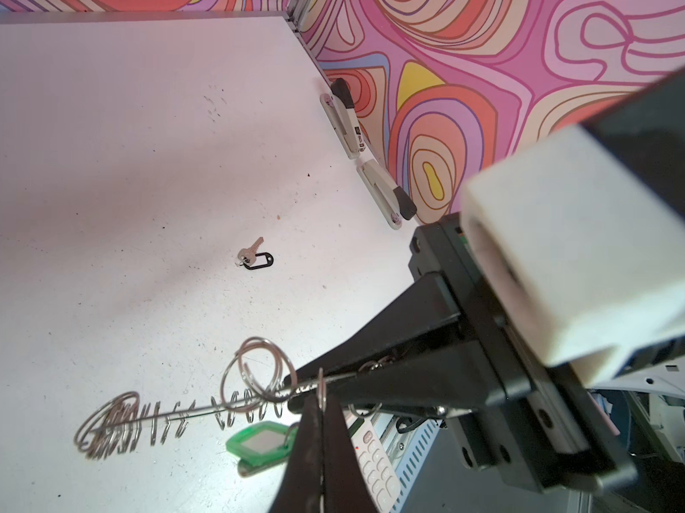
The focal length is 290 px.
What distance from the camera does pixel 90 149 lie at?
0.352 meters

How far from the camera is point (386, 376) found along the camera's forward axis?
113 mm

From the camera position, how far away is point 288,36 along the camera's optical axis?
650mm

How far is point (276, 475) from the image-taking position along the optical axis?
368 mm

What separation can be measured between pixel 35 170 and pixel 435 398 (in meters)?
0.472

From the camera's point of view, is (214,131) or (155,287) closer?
(155,287)

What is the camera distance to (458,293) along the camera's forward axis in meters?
0.118

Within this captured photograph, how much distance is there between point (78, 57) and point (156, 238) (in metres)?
0.276

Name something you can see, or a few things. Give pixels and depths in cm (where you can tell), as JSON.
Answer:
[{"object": "green oval plastic tag", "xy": [258, 443]}, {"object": "black-tagged key", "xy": [250, 258], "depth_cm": 43.1}]

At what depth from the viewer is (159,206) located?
0.381 metres

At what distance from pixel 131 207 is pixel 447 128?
60.8 cm

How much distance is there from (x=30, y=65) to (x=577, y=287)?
58.4 centimetres

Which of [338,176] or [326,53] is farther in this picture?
[326,53]

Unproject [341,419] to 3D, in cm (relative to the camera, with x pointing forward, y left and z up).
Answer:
(8.2, 0.1, -4.3)

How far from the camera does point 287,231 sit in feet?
1.596

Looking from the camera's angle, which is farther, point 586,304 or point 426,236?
point 426,236

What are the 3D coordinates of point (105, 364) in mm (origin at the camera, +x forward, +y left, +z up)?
(300, 264, -112)

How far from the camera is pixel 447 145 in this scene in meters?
0.653
